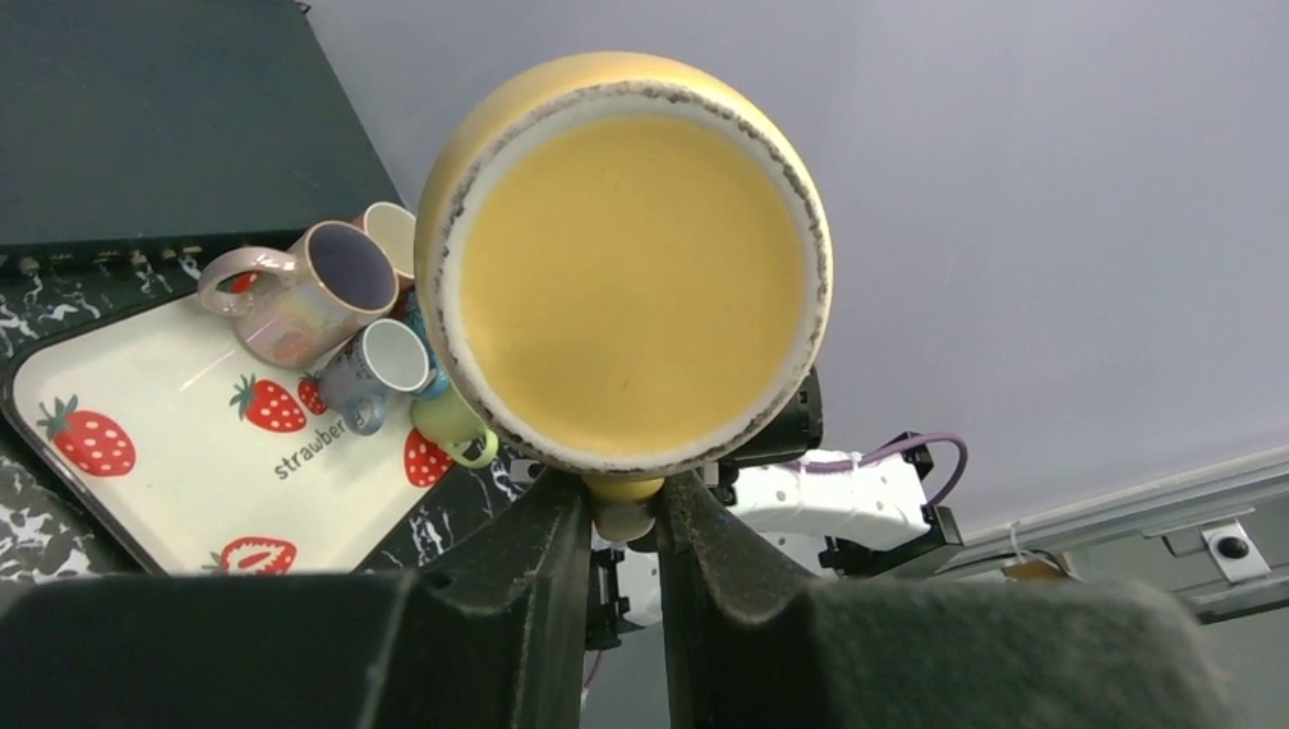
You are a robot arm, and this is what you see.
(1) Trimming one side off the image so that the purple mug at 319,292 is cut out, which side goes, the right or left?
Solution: left
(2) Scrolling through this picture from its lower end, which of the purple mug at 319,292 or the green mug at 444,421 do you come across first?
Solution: the green mug
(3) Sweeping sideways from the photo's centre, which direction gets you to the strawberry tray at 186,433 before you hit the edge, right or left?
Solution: left
